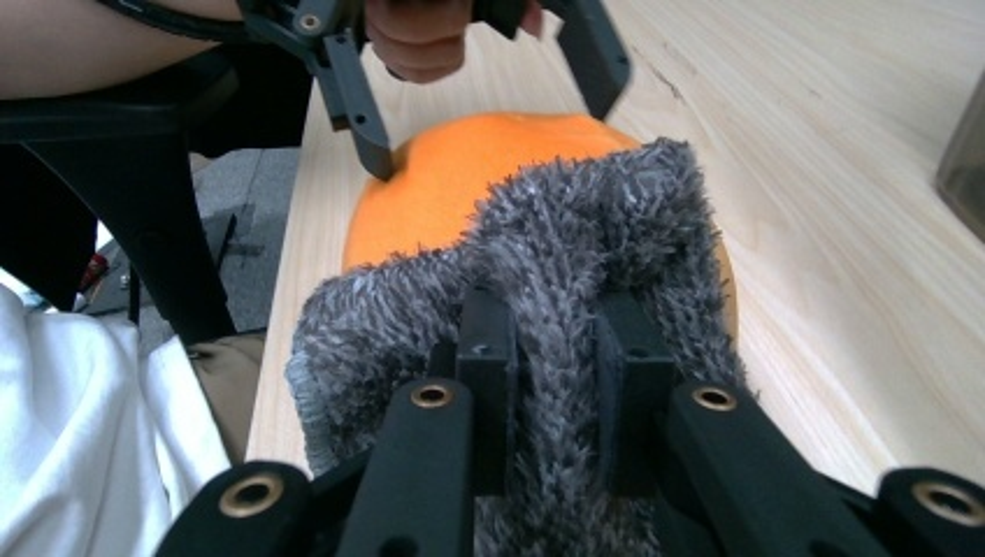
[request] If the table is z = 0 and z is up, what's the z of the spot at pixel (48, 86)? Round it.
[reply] about 0.07 metres
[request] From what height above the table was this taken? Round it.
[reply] about 0.18 metres
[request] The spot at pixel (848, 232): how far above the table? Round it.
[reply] about 0.00 metres
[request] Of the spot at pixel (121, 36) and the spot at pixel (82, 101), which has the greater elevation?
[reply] the spot at pixel (121, 36)
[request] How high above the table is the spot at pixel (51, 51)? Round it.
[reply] about 0.09 metres
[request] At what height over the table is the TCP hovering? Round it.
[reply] about 0.09 metres
